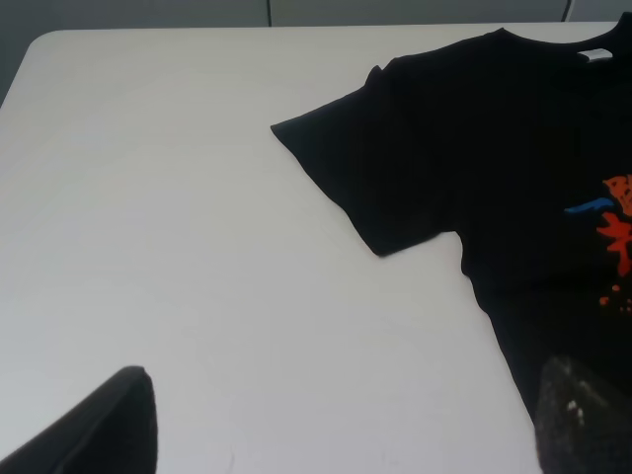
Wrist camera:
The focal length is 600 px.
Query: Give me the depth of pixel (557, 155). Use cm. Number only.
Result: 53.6
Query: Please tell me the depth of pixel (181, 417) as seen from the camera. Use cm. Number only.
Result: 39.2
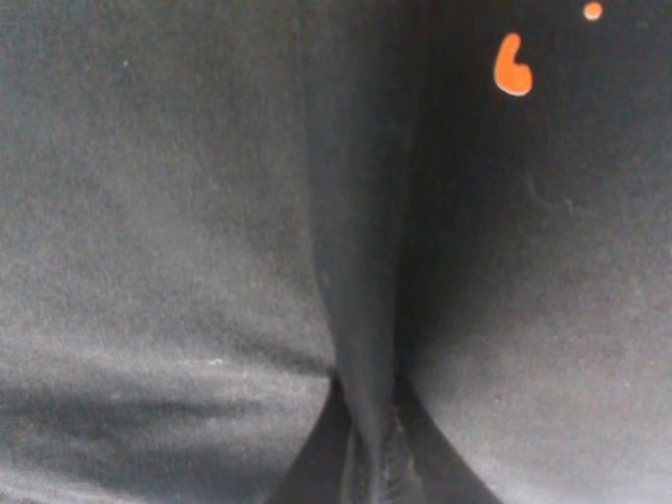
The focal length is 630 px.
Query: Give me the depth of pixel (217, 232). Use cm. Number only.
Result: 12.4
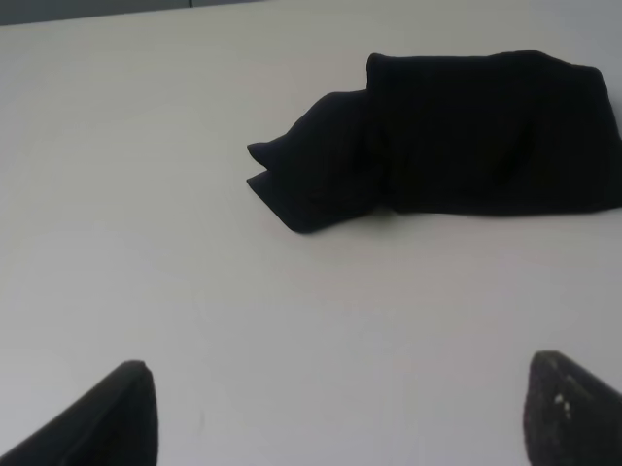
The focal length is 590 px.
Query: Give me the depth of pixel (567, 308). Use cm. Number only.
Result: 43.9
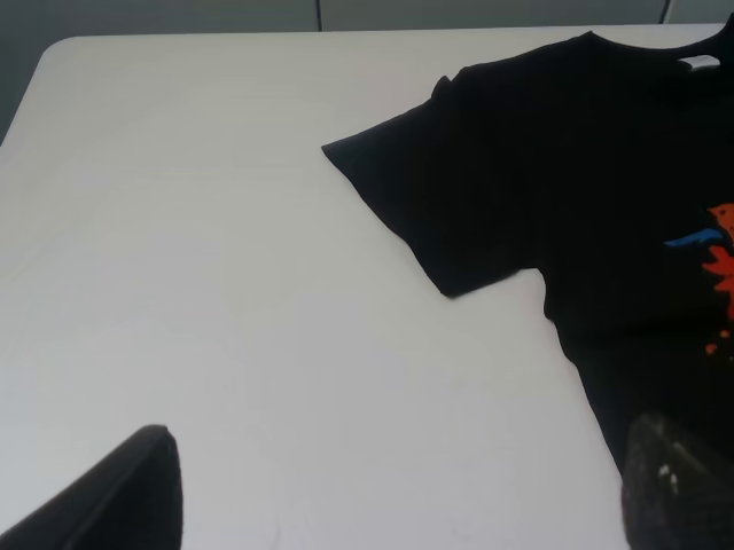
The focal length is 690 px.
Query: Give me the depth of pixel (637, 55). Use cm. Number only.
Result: 61.9
